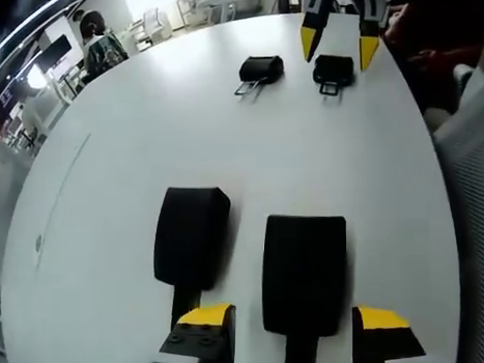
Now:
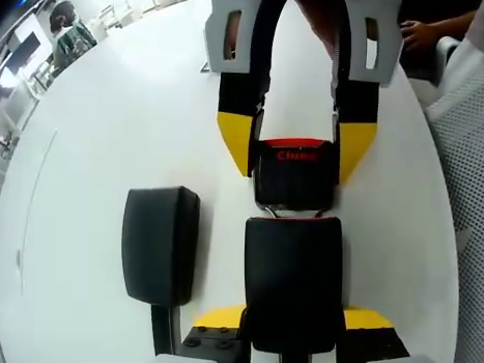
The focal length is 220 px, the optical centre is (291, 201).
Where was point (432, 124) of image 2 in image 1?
[438, 144]
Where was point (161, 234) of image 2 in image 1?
[194, 224]
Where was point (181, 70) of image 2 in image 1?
[214, 88]
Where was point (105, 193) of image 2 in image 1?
[139, 190]
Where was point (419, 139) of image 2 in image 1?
[425, 155]
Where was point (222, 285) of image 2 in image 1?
[244, 275]
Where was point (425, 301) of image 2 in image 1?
[428, 300]
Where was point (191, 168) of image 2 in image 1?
[223, 174]
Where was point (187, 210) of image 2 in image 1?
[219, 207]
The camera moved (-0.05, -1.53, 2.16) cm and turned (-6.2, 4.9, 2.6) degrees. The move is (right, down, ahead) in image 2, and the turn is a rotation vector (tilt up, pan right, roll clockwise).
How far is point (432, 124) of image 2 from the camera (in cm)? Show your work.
Same point in image 1: (438, 144)
Lens distortion: too large to triangulate
Depth ≈ 17.4 cm
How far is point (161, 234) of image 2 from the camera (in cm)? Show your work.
Same point in image 1: (194, 224)
Lens distortion: too large to triangulate
Depth ≈ 11.0 cm
